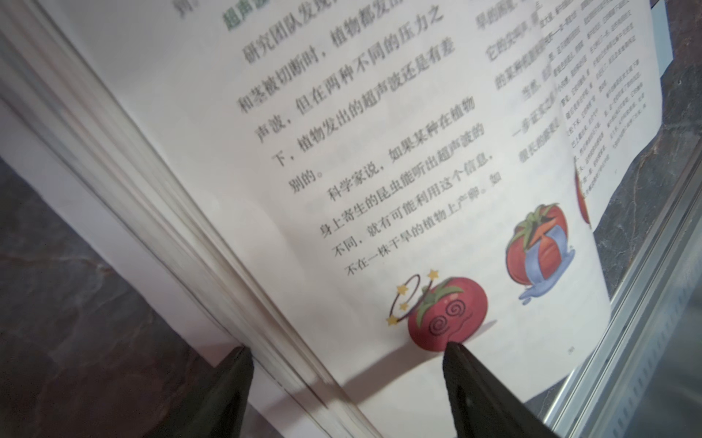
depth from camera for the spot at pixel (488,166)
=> 8.5 cm
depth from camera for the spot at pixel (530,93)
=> 8.2 cm
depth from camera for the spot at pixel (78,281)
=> 7.8 cm
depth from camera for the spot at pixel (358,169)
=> 7.7 cm
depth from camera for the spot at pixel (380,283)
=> 9.3 cm
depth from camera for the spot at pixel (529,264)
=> 10.2 cm
